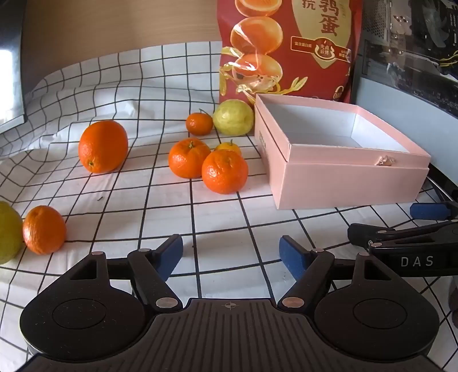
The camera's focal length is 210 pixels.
Moving the mandarin at (225, 169) and the green lemon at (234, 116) only sideways so that one eclipses the other as seen from the camera, which gets eclipsed, the green lemon or the mandarin at (225, 169)?
the green lemon

If the mandarin at (225, 169) is ranked as less distant from the camera than the green lemon, is that ranking correct or wrong?
correct

